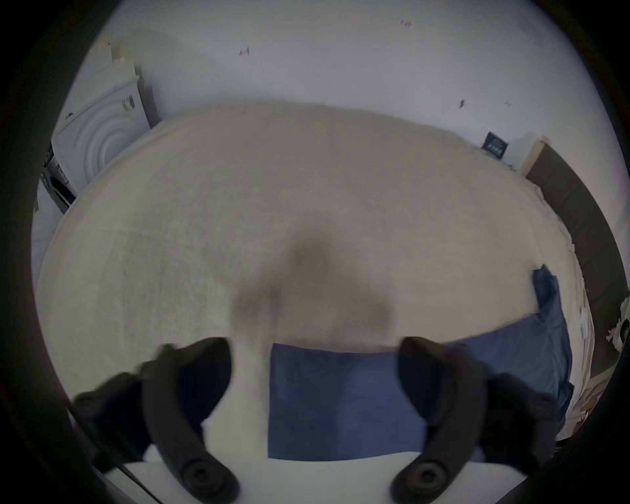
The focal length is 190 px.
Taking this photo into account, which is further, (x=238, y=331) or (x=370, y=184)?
(x=370, y=184)

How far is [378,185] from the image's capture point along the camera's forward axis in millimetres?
265

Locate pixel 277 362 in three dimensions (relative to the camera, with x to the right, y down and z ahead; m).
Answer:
(-0.032, 0.091, 0.135)

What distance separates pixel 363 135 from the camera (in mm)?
381

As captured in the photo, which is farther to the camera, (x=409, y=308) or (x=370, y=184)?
(x=370, y=184)

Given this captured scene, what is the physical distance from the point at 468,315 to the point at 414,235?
12.2 centimetres

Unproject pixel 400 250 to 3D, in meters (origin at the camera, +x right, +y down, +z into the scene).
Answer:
(0.099, -0.003, 0.203)

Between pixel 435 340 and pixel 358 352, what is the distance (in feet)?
0.28

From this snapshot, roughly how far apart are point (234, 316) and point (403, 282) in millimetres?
172

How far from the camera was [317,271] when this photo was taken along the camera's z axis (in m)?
0.18

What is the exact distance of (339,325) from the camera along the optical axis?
156 mm

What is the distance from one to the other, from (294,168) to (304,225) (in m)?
0.12

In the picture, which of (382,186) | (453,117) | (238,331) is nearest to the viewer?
(238,331)

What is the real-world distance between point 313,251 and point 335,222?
4.8cm

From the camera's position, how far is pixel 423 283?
0.597ft

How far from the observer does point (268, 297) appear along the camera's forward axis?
16.6 centimetres

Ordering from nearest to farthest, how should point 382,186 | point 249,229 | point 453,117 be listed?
point 249,229
point 382,186
point 453,117

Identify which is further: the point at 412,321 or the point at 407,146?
the point at 407,146

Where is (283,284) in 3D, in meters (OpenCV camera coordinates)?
(-0.030, 0.030, 0.174)

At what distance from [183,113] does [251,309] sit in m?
0.99

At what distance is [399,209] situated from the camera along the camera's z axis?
23.9cm

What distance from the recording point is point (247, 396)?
0.388 feet

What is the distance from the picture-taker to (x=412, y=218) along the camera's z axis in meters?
0.23
